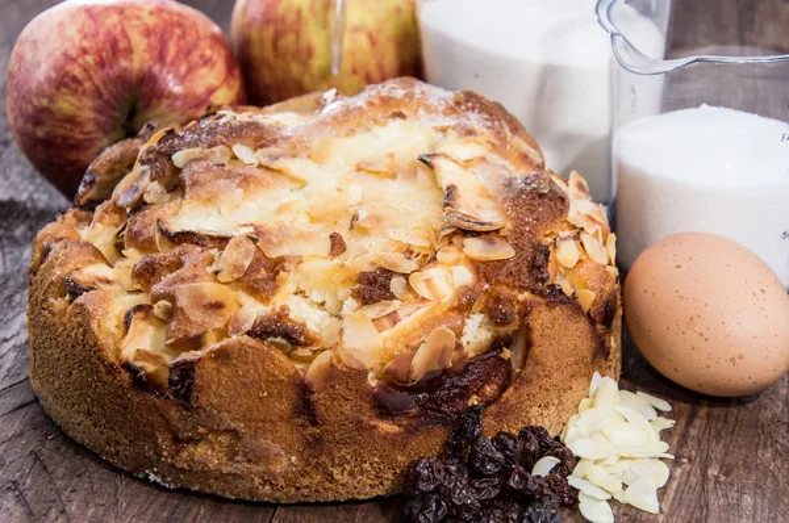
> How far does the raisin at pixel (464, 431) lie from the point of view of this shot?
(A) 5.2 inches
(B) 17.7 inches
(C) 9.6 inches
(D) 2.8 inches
B
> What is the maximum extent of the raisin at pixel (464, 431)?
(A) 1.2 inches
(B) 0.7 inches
B
